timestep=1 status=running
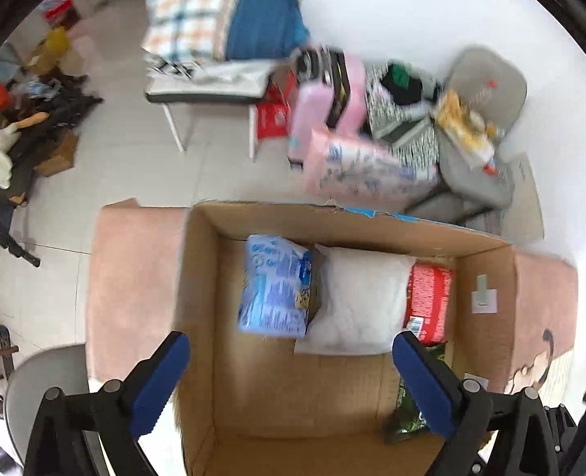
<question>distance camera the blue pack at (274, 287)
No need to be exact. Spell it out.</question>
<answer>Twenty-two centimetres.</answer>
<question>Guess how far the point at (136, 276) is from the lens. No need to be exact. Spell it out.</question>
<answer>Twenty-six centimetres.</answer>
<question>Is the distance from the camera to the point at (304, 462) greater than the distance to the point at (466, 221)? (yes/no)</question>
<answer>No.</answer>
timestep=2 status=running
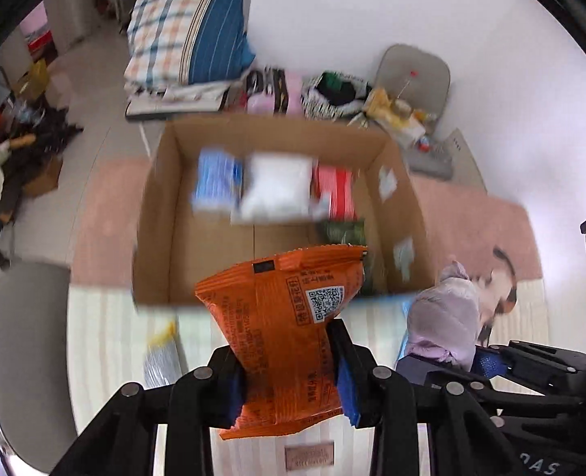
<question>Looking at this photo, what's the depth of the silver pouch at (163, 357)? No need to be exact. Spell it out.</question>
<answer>Twenty-seven centimetres.</answer>
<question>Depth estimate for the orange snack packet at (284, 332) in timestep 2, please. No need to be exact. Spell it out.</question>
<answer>Nine centimetres.</answer>
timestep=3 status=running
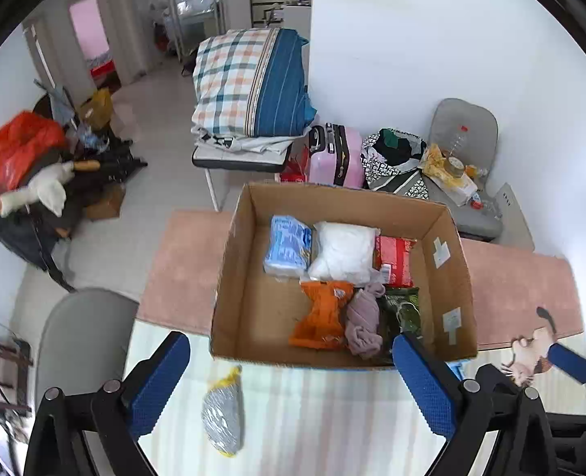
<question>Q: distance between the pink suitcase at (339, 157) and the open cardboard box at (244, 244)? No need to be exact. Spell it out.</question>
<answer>Sixty-eight centimetres.</answer>
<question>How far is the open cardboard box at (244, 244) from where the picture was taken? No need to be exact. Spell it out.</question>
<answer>Thirty-eight centimetres.</answer>
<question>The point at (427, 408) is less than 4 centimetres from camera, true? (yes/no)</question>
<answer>No.</answer>
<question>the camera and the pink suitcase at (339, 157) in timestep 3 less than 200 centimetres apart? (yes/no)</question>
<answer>Yes.</answer>
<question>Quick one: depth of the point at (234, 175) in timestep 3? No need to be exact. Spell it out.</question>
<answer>One hundred fifty-five centimetres.</answer>
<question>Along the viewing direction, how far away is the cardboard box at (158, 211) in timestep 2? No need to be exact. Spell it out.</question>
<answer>Twenty-eight centimetres.</answer>
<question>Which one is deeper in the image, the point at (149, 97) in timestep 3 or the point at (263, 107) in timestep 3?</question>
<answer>The point at (149, 97) in timestep 3.</answer>
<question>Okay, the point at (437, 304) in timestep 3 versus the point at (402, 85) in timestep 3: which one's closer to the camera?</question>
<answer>The point at (437, 304) in timestep 3.</answer>
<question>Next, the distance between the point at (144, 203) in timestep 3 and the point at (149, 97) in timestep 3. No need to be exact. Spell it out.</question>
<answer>One hundred ninety-six centimetres.</answer>
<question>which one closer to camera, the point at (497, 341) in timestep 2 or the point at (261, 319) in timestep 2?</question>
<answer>The point at (261, 319) in timestep 2.</answer>
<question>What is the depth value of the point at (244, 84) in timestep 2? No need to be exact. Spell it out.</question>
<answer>Eighty-seven centimetres.</answer>
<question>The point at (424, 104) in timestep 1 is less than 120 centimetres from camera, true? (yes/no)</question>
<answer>Yes.</answer>
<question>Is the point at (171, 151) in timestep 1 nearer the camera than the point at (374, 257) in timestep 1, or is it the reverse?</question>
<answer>The point at (374, 257) in timestep 1.</answer>
